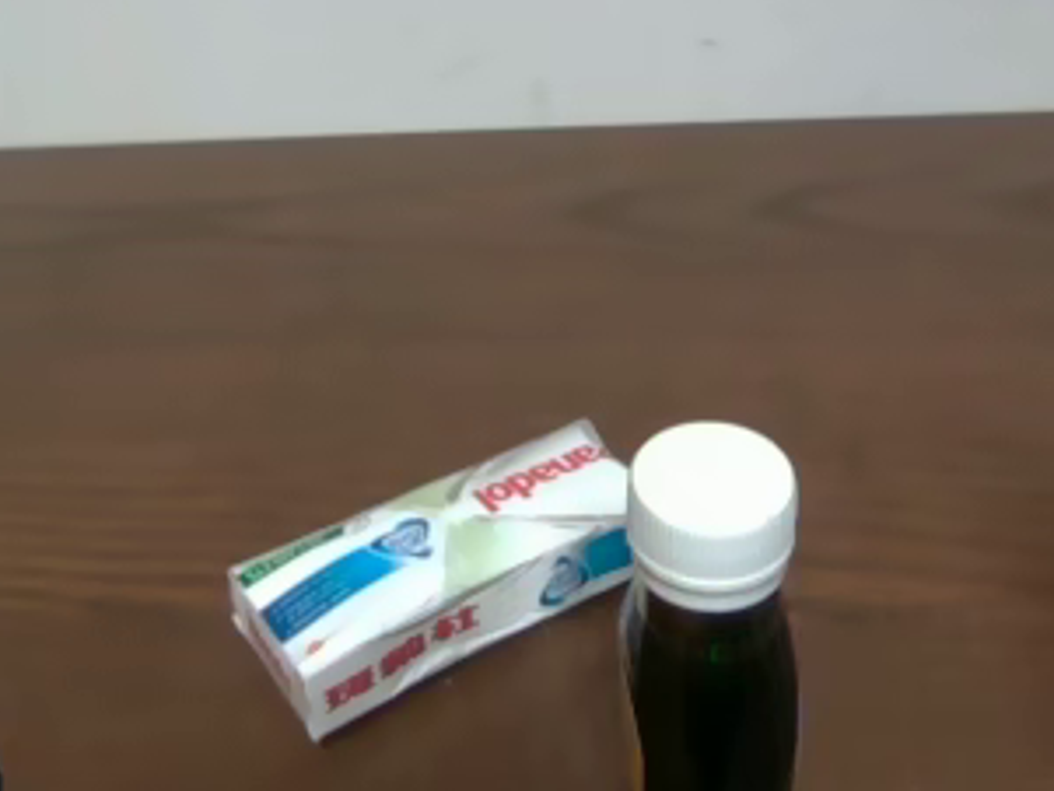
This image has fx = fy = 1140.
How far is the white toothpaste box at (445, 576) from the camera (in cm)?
30.7
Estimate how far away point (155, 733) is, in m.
0.30
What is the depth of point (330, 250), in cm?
52.7
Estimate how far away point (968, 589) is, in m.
0.32
